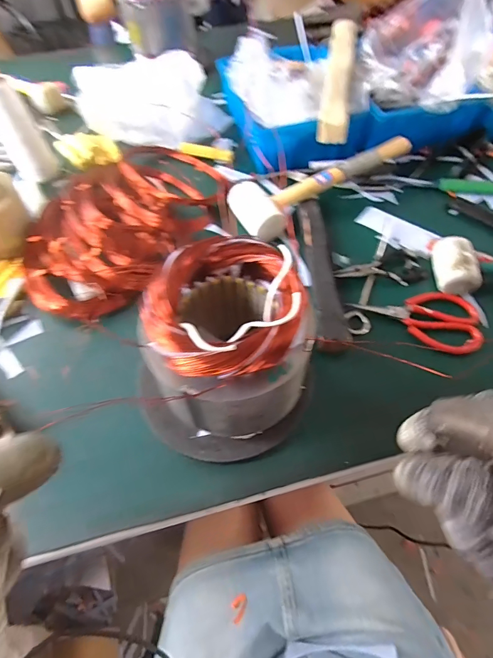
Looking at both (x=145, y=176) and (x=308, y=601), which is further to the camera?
(x=145, y=176)

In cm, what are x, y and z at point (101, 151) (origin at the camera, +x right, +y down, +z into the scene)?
(-25.7, -31.4, 67.5)

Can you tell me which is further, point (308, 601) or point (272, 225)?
point (272, 225)

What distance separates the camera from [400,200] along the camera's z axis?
614 mm

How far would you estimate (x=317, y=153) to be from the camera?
665mm

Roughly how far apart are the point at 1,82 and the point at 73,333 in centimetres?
39.5

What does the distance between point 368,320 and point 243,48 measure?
1.682 feet

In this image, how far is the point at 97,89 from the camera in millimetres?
634

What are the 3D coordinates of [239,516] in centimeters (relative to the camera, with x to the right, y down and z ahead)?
(-1.0, 27.2, 55.5)

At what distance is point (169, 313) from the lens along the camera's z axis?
0.988 feet

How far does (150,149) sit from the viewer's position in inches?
27.30

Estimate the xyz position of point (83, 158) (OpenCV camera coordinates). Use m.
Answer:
(-0.292, -0.305, 0.686)

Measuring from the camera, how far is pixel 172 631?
473 mm

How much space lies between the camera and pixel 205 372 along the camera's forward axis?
290 mm

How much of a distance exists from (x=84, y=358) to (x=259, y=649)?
0.39m

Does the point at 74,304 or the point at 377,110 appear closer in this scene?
the point at 74,304

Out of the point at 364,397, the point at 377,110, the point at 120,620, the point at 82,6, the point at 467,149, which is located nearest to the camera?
the point at 364,397

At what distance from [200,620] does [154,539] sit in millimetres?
614

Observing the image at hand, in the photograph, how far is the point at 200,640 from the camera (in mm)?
444

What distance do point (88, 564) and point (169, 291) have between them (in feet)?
3.02

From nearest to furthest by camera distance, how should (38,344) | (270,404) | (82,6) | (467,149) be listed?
(270,404) → (38,344) → (467,149) → (82,6)

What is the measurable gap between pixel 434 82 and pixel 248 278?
51.4cm

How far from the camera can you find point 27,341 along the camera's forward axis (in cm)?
49.0
